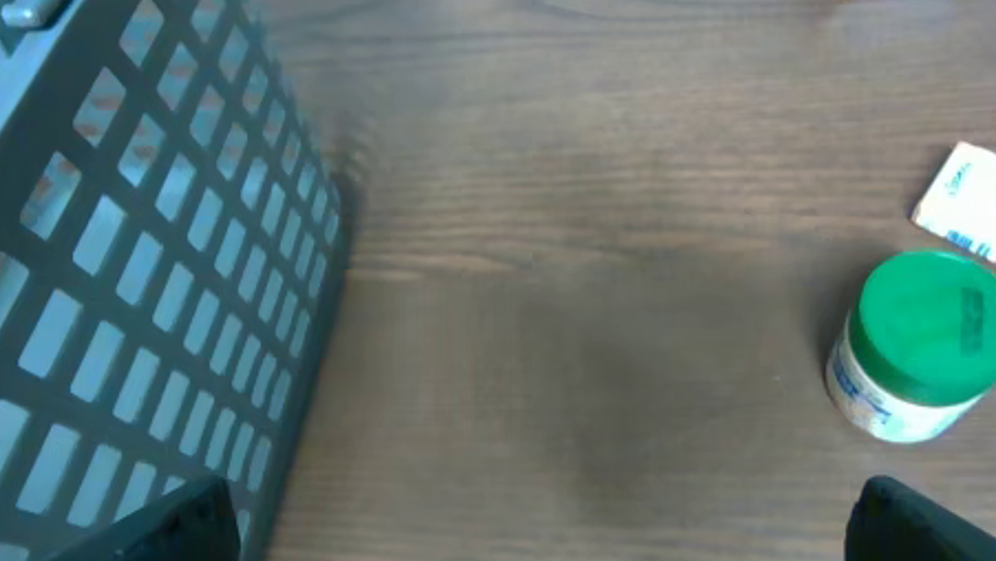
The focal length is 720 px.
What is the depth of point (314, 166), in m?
0.40
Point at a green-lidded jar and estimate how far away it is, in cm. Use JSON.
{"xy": [926, 347], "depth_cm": 30.3}
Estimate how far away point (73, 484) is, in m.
0.23
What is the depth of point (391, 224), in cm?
48.5
